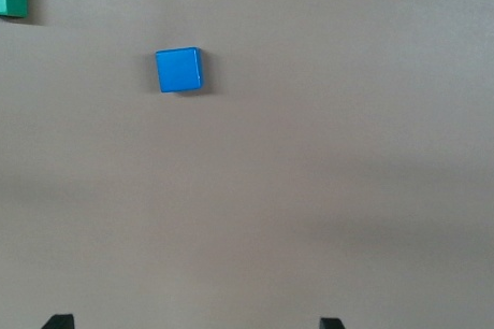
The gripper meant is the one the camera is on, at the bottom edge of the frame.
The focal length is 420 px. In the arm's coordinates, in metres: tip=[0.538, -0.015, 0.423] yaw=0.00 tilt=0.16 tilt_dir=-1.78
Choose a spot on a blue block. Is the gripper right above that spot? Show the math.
Blue block: at (179, 67)
Spot straight below the gripper: (228, 136)
Gap right in the image ≈ -0.056 m
Gap up in the image ≈ 0.095 m
Image right, in the arm's axes = (cos(yaw), sin(yaw)) = (cos(0.00), sin(0.00)) = (1.000, 0.000)
Image up, in the arm's axes = (-sin(yaw), cos(yaw)) = (0.000, 1.000)
Move = gap right × image right + gap up × image up = -0.056 × (1.000, 0.000) + 0.095 × (0.000, 1.000) = (-0.056, 0.095) m
New position = tip + move = (0.538, -0.015) + (-0.056, 0.095) = (0.482, 0.080) m
Length of the move = √((-0.056)² + 0.095²) = 0.110 m
Lined up (within 0.02 m)? 0.110 ≥ 0.02, so no
